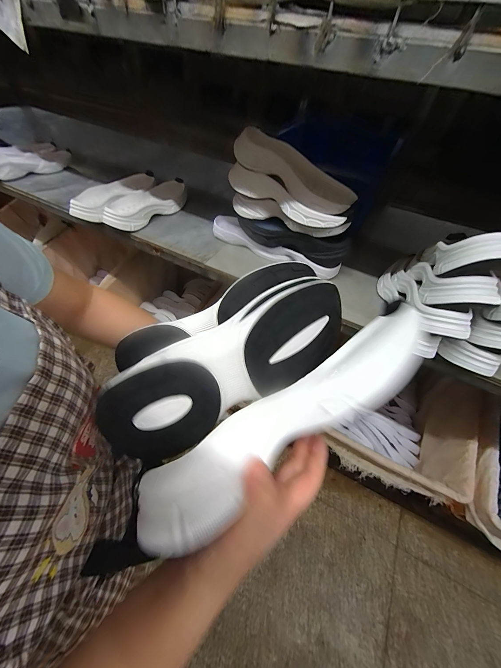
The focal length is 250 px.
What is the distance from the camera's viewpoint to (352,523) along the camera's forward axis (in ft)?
3.47

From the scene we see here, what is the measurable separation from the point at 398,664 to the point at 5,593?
4.338ft

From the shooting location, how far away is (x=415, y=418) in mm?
1096

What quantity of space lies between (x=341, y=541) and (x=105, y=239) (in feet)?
6.47

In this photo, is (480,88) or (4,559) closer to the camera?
(4,559)

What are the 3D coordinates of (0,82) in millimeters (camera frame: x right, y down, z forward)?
(-1526, -1537, 1496)

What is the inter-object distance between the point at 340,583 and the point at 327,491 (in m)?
0.30

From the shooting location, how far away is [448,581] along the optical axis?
3.162ft

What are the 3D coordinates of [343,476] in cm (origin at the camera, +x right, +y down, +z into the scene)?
(43.8, 67.1, 117.5)

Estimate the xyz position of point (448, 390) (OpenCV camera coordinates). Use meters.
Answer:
(0.784, 0.222, 0.997)

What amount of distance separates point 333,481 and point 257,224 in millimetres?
1159

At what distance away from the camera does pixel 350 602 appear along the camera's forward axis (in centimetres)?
91.3

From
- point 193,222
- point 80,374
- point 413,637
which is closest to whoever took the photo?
point 80,374

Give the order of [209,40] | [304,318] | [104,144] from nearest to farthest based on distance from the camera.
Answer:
[304,318], [209,40], [104,144]

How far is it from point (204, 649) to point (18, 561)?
1.11 meters

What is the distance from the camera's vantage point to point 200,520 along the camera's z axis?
16.4 cm

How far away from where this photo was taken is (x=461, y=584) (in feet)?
3.15

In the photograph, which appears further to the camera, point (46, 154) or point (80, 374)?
point (46, 154)

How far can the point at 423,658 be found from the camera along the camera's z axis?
0.84m

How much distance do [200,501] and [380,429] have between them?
40.34 inches

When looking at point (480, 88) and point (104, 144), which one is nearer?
point (480, 88)

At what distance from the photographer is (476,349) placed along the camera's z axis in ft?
1.42

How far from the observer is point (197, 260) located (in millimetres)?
624
